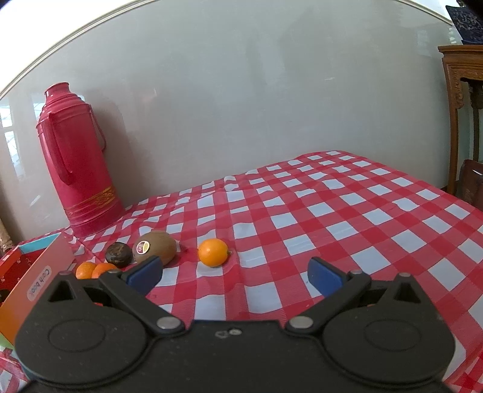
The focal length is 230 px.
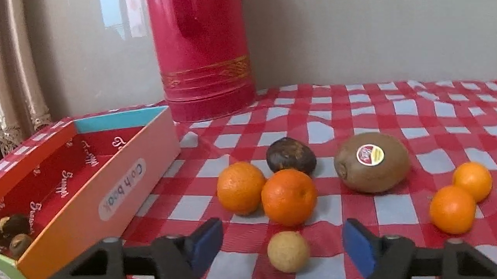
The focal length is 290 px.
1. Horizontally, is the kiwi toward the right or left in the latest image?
Right.
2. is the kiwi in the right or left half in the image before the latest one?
Left.
